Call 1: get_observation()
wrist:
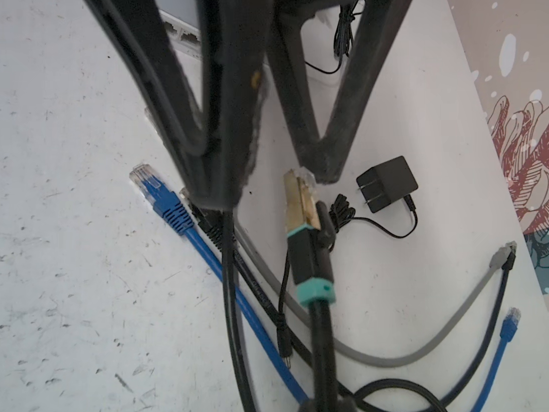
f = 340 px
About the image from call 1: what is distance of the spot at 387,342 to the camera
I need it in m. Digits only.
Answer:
0.257
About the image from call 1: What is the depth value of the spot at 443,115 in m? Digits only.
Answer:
0.432
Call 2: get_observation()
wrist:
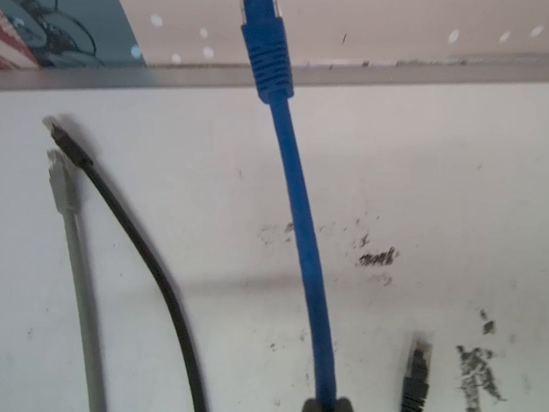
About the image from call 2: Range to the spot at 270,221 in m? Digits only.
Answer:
0.235
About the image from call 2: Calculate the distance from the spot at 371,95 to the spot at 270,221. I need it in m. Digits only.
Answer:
0.133
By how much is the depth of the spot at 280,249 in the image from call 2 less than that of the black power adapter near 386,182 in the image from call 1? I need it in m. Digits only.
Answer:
0.060
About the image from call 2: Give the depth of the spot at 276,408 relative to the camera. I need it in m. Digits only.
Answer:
0.188
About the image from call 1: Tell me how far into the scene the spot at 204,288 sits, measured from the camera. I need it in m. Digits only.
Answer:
0.209
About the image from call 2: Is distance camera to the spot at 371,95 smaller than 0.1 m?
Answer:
no
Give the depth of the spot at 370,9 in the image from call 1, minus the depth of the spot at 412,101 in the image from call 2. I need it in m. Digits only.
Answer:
-0.161
